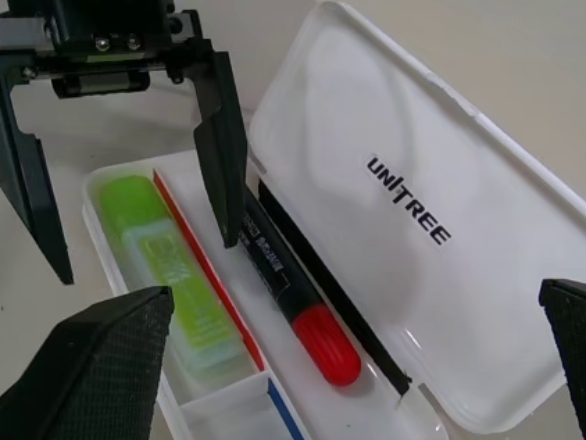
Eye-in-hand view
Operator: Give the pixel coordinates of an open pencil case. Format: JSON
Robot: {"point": [463, 271]}
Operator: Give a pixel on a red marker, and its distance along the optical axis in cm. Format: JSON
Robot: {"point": [297, 299], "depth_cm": 23.8}
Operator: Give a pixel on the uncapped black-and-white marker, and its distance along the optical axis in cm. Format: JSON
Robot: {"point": null, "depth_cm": null}
